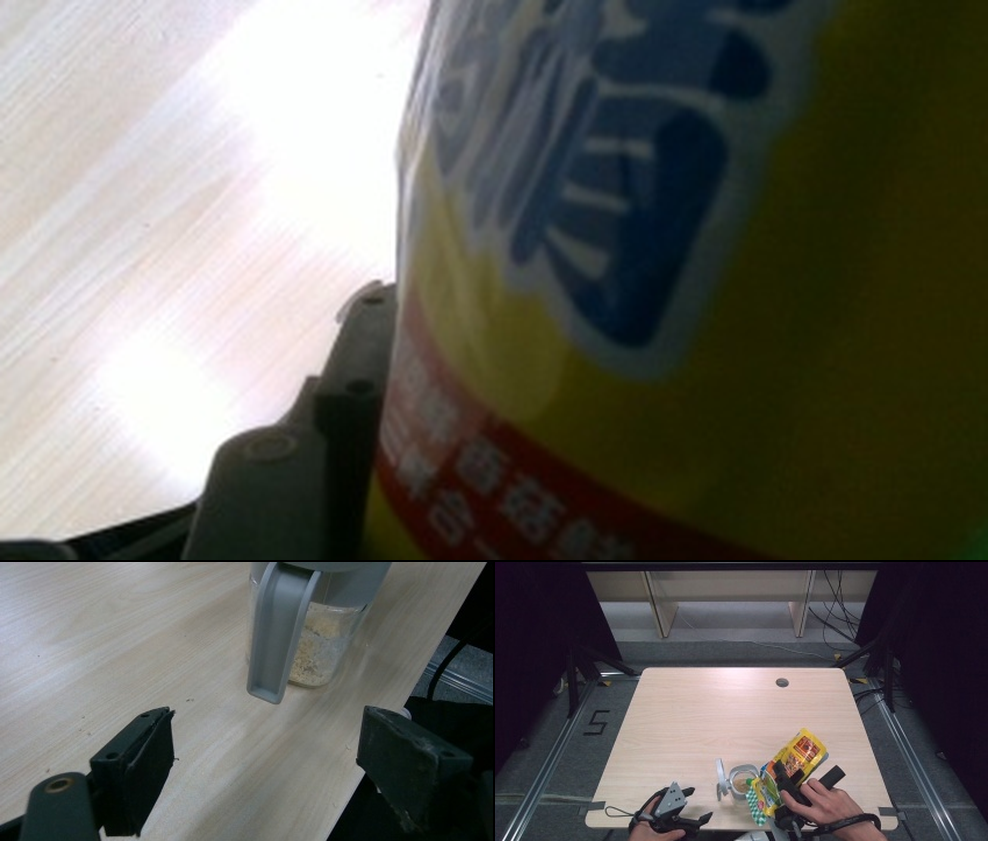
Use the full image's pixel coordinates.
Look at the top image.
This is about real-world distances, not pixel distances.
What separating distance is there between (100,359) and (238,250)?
7.4cm

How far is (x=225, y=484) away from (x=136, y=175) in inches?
7.41

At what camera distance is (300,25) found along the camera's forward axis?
9.20 inches

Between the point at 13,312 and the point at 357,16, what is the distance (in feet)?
0.533

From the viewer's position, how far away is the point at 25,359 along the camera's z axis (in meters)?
0.250

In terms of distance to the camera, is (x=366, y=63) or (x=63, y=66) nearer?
(x=63, y=66)

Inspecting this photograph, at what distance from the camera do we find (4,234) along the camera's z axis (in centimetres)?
20.6

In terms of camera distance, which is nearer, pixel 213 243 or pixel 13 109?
pixel 13 109

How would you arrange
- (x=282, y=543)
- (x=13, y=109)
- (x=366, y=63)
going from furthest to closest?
(x=366, y=63)
(x=13, y=109)
(x=282, y=543)

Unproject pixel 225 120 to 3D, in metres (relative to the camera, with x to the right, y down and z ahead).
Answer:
(-0.096, -0.058, 0.239)

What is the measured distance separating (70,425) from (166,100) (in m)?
0.174

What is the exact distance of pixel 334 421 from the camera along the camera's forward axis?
0.300ft

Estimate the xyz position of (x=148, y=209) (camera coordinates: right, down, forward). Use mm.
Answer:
(-127, -26, 242)

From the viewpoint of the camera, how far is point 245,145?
0.254 m

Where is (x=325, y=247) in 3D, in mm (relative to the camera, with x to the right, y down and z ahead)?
(-87, -17, 345)

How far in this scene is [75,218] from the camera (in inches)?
8.74

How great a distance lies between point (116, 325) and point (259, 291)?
0.072 metres

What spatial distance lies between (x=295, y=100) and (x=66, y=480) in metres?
0.233

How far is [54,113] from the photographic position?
0.192 m

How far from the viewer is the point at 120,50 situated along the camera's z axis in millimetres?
193

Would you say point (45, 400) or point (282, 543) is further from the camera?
point (45, 400)

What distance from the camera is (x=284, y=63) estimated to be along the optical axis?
24.1 cm

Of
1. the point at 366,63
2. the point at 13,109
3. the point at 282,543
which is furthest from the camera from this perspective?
the point at 366,63
